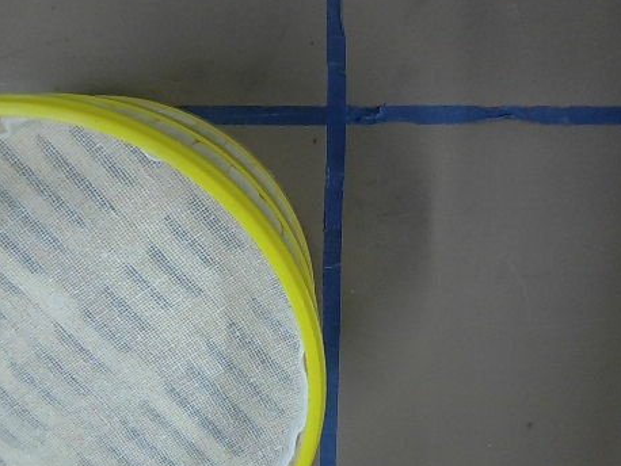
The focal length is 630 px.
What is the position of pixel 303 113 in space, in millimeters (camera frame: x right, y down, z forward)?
(-4, -63, 337)

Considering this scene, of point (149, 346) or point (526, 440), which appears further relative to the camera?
point (526, 440)

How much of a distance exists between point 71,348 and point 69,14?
16.9 cm

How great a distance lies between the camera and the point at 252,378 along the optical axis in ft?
0.900

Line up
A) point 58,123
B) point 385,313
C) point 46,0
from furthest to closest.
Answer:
1. point 385,313
2. point 46,0
3. point 58,123

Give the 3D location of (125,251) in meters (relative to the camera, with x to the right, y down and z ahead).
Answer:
(-0.077, 0.008, 0.261)

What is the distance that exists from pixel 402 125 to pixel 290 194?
0.070 m

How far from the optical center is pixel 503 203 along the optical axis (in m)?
0.351

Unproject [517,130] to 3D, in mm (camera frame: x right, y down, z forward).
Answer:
(111, -55, 342)

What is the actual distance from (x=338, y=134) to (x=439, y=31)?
73 millimetres

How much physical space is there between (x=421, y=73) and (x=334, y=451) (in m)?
0.228

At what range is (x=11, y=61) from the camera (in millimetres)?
326

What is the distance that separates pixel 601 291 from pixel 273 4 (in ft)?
0.796

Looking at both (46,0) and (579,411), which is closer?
(46,0)

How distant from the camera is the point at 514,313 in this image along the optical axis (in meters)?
0.367

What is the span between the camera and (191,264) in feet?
0.864

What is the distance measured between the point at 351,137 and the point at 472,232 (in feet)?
0.284

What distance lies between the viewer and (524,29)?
33.1 cm

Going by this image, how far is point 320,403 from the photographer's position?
0.249m

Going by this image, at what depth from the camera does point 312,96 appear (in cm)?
33.5

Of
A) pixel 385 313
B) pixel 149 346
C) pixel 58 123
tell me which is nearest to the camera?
pixel 58 123

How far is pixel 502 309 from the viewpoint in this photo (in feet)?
1.200

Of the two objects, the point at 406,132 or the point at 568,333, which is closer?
the point at 406,132
